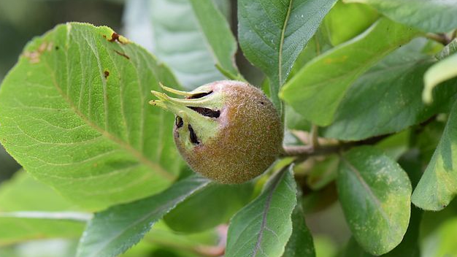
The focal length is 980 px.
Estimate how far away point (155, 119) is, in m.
0.302
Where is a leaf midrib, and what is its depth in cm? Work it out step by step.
Pixel: (106, 133)
Endpoints: (44, 64), (173, 179)
Span in the image = √((173 − 44)² + (179 − 64)²) = 173 px
Actual span ≈ 5.4 cm
Depth = focal length × actual span / span in the image = 980 × 5.4 / 173 = 30.6 cm
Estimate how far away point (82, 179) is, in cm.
29.8
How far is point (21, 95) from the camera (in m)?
0.263
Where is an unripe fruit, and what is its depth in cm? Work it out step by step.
Pixel: (225, 130)
Endpoints: (152, 92), (277, 155)
Span in the image = √((277 − 152)² + (155 − 92)²) = 140 px
Actual span ≈ 3.8 cm
Depth = focal length × actual span / span in the image = 980 × 3.8 / 140 = 26.6 cm
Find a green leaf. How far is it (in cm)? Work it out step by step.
Pixel: (87, 117)
Endpoints: (25, 48), (156, 191)
Span in the image = √((156 − 25)² + (191 − 48)²) = 194 px
Actual span ≈ 5.5 cm
Depth = focal length × actual span / span in the image = 980 × 5.5 / 194 = 27.8 cm
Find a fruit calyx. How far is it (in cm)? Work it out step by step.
Pixel: (193, 112)
Endpoints: (152, 90), (218, 129)
Span in the image = √((218 − 152)² + (129 − 90)²) = 77 px
Actual span ≈ 2.0 cm
Depth = focal length × actual span / span in the image = 980 × 2.0 / 77 = 25.5 cm
